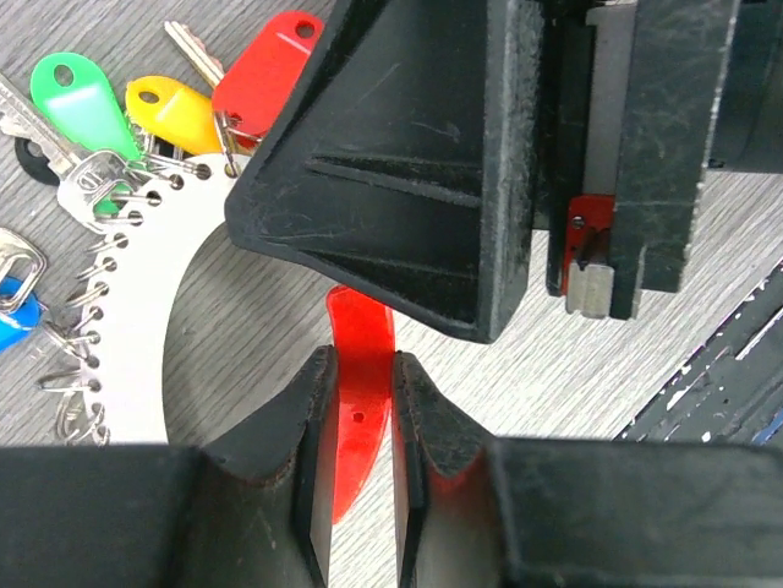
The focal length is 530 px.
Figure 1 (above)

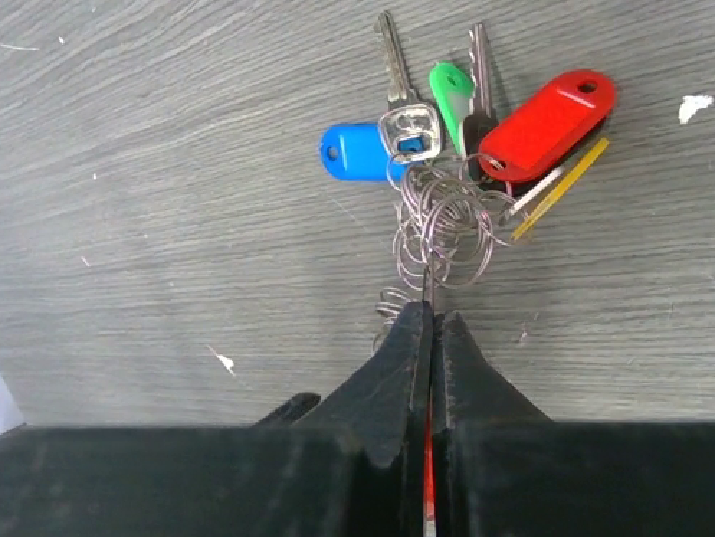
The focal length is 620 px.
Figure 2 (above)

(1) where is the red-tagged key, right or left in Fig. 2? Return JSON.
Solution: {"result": "right"}
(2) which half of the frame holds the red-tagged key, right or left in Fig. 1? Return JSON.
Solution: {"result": "left"}
